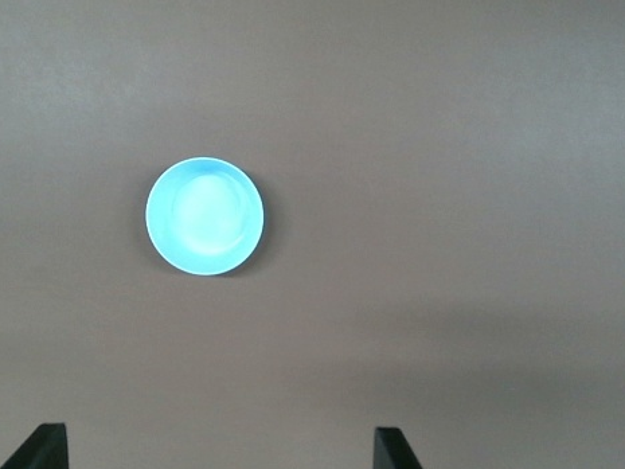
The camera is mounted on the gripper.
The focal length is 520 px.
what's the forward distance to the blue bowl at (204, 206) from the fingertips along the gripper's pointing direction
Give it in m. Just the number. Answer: 0.417
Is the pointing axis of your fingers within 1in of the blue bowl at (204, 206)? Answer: No.
